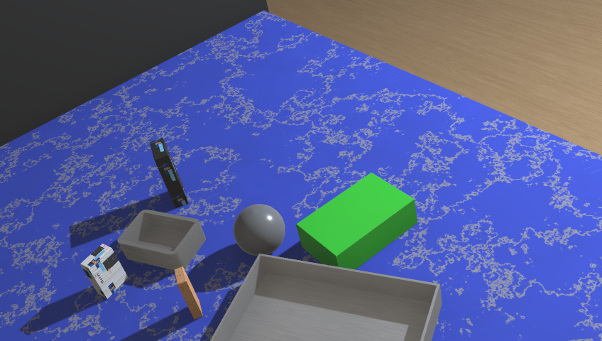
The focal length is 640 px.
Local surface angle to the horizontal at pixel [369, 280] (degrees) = 90
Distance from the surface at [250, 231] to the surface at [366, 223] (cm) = 14.3
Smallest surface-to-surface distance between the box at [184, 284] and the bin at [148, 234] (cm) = 6.4
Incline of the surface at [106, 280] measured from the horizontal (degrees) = 90
